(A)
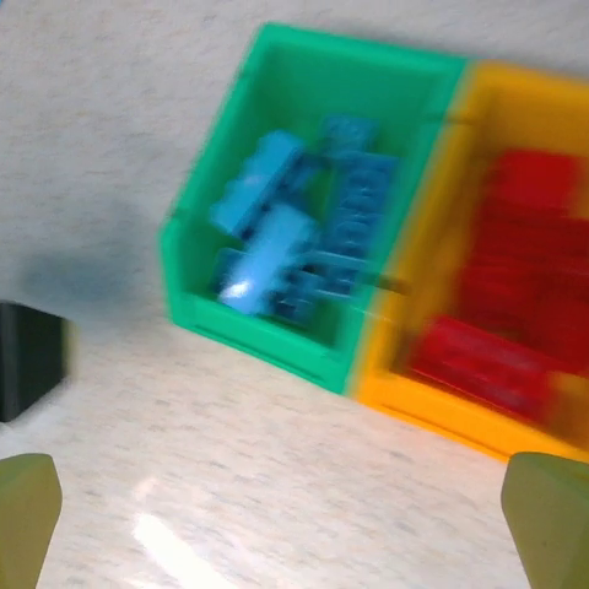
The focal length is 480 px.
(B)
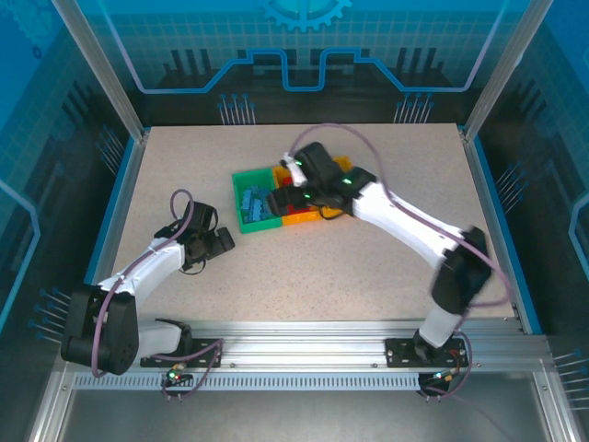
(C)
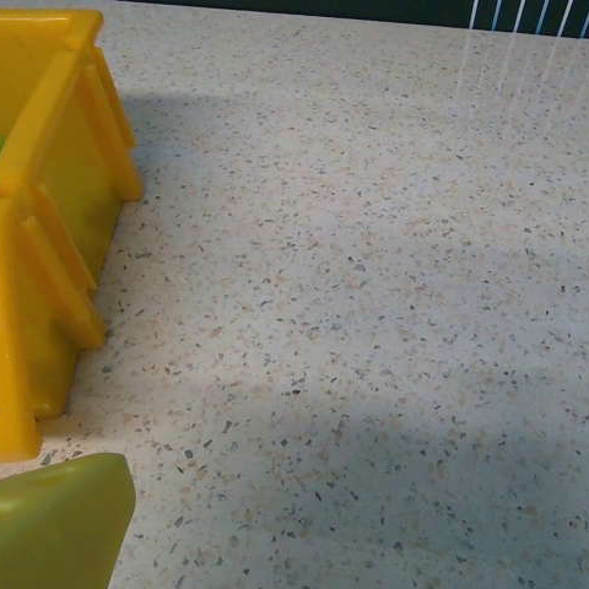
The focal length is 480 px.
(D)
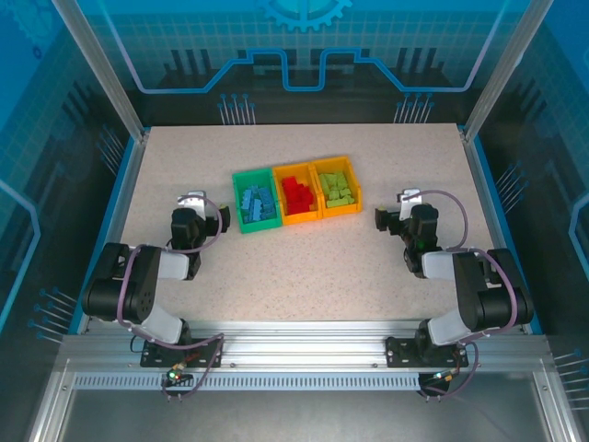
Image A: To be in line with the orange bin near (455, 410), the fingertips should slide 0.088m right.
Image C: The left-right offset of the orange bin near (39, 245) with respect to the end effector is 0.099m left.
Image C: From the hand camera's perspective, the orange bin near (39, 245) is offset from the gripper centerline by 0.023m up.
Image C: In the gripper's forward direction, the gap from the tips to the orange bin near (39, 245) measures 0.068m.
